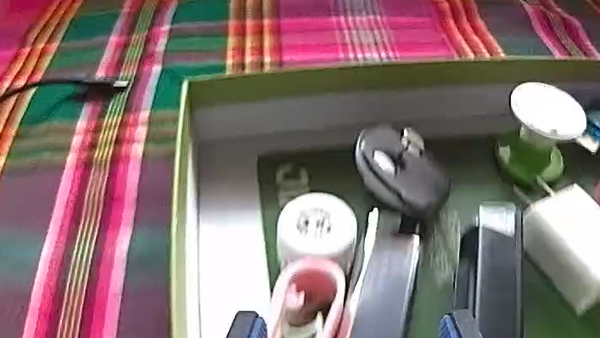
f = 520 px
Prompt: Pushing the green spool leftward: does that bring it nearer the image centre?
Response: yes

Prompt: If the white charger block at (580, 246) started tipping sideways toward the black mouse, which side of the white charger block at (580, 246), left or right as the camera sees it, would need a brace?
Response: left

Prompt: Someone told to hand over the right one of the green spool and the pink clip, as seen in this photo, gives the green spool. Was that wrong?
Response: no

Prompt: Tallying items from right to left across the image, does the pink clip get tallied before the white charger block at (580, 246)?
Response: no

